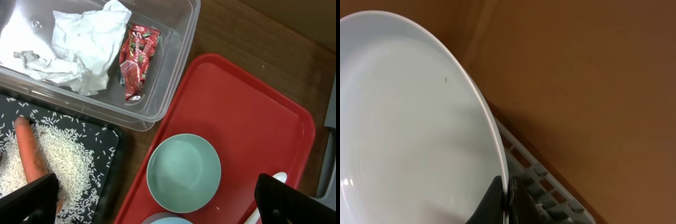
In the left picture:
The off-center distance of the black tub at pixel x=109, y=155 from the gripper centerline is 8.0 centimeters left.
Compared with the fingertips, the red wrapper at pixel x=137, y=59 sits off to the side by 3.4 centimeters left.
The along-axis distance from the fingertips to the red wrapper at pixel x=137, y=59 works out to 25.7 centimeters.
